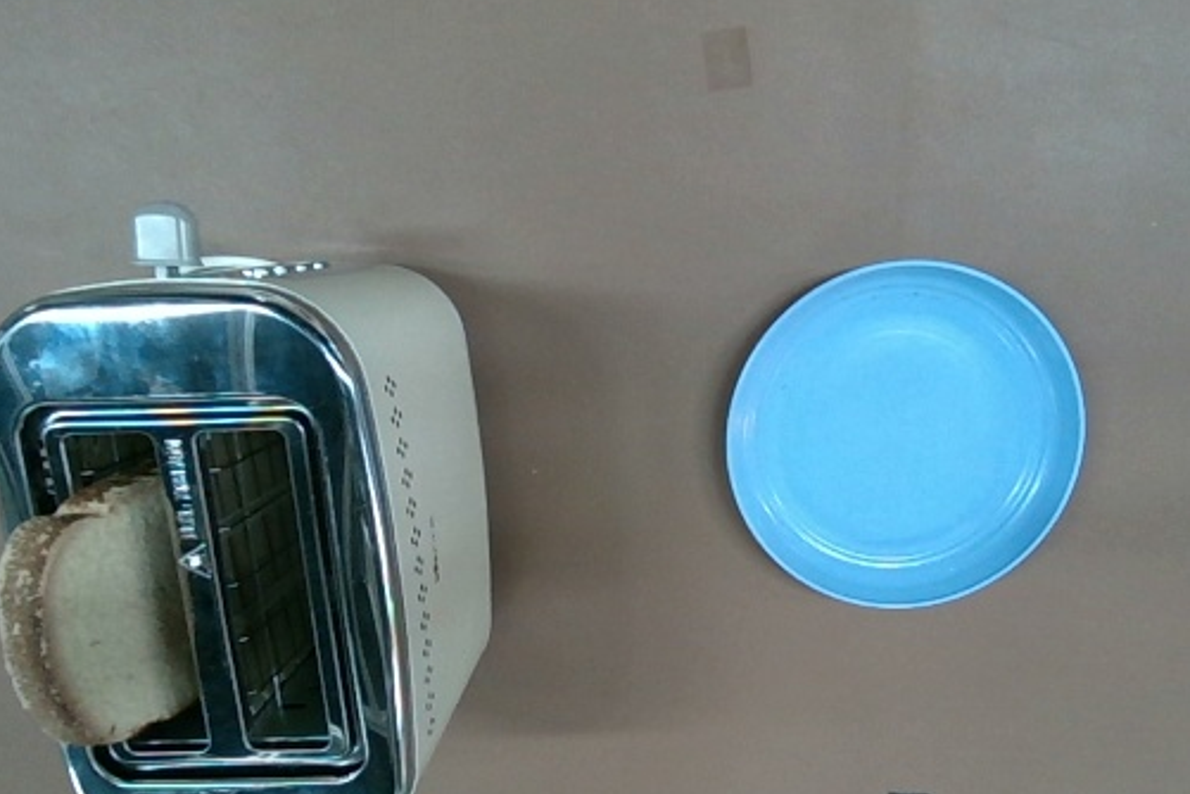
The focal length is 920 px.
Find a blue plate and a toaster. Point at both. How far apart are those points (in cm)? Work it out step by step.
Blue plate: at (910, 410), depth: about 52.4 cm
Toaster: at (293, 398), depth: about 34.7 cm
Offset in the image plane: about 27.8 cm
Depth offset = 52.4 - 34.7 = 17.7 cm
Distance = sqrt(offset in the image plane^2 + depth offset^2) = sqrt(27.8^2 + 17.7^2) = 33.0 cm
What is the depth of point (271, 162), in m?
0.500
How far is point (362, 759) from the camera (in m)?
0.392
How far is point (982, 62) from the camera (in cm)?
48.3
